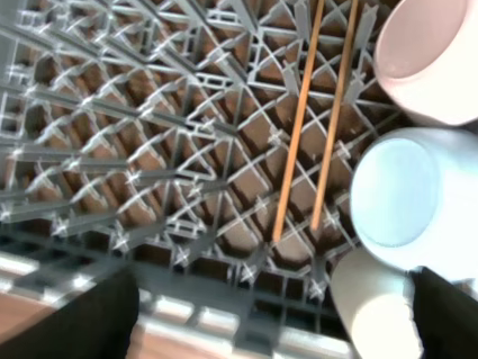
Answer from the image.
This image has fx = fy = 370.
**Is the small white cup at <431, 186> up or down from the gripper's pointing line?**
down

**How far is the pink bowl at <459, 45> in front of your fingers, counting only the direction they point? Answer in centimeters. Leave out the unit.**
17.1

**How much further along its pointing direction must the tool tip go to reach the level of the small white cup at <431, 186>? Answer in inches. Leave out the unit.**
5.4

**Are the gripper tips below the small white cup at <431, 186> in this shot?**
yes

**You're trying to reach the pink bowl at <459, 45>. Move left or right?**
right

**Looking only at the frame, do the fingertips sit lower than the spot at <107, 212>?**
yes

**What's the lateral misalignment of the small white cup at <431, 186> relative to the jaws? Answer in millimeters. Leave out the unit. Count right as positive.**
106

